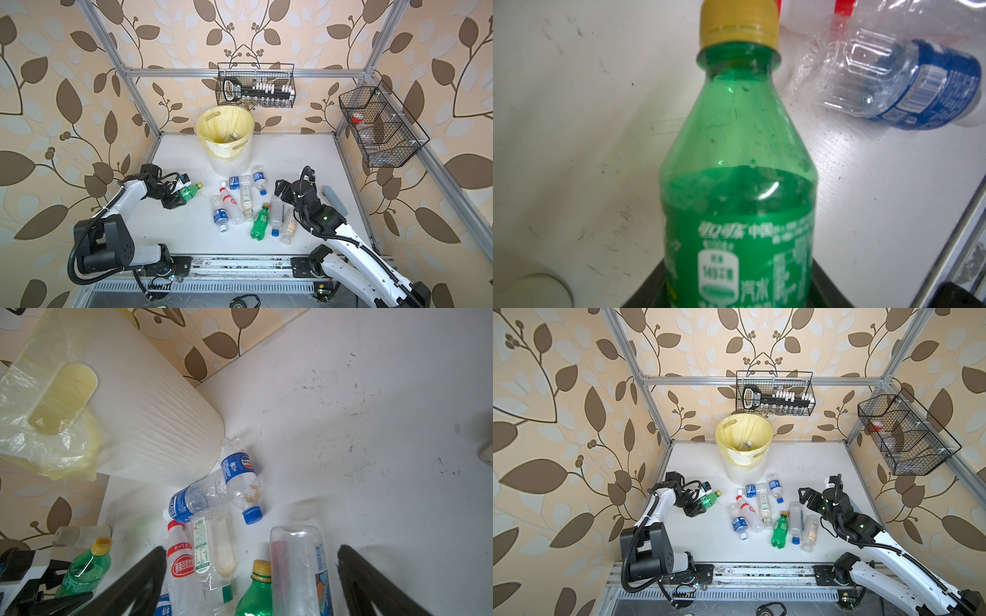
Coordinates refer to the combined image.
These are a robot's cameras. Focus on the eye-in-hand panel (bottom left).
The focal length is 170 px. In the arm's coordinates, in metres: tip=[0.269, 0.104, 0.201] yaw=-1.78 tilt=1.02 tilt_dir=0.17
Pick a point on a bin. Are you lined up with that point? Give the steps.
Bin: pixel (149, 428)
Going straight down, the gripper lands at: (311, 553)
Offset right in the picture ≈ -0.196 m
Offset up in the picture ≈ 0.160 m
Picture right, in the arm's axes = (cos(yaw), sin(yaw)) = (cos(-1.78), sin(-1.78)) = (-0.208, -0.978)
Picture up, in the arm's axes = (-sin(yaw), cos(yaw)) = (0.978, -0.208)
Move = offset right · picture right + offset up · picture up = -0.196 · (-0.208, -0.978) + 0.160 · (0.978, -0.208) = (0.197, 0.158) m
New position = tip + move = (0.269, 0.104) + (0.197, 0.158) = (0.466, 0.262) m
Distance to move = √(0.197² + 0.158²) = 0.253 m
Lined up (within 0.02 m)? 0.253 ≥ 0.02, so no
